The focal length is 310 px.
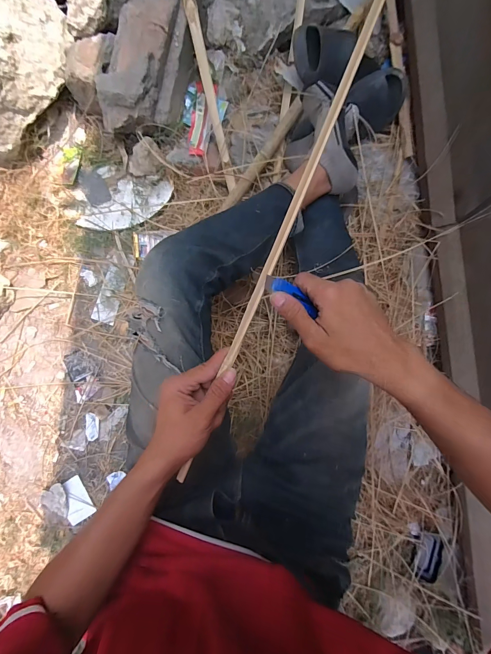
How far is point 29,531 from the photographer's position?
27.90 inches

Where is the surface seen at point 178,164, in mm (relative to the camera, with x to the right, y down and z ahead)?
(-172, -404, 811)

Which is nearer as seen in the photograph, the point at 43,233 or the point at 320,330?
the point at 320,330

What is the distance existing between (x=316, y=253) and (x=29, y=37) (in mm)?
814

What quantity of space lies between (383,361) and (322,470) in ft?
0.847

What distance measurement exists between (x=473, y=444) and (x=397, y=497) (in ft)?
1.790

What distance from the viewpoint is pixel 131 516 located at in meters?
0.326

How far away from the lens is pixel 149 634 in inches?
10.81

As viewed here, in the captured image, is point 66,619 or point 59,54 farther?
point 59,54

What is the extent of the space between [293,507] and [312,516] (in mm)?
30

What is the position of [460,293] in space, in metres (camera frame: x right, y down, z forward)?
(0.470, -0.069, 0.724)

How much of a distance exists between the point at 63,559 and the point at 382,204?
931 mm

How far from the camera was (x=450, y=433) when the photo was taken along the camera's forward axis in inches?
11.81

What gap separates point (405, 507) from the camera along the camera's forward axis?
2.402 feet

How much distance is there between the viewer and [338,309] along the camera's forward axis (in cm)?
31.6

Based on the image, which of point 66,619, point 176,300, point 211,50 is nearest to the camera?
point 66,619

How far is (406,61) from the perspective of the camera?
2.848ft

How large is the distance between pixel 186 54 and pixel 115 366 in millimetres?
775

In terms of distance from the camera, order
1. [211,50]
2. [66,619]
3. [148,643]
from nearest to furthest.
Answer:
[148,643] → [66,619] → [211,50]

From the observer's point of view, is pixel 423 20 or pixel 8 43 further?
pixel 423 20

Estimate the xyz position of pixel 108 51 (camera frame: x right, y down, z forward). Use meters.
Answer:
(-0.317, -0.627, 0.746)

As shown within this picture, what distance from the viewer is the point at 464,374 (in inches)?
28.11

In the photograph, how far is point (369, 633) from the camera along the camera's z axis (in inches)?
9.83
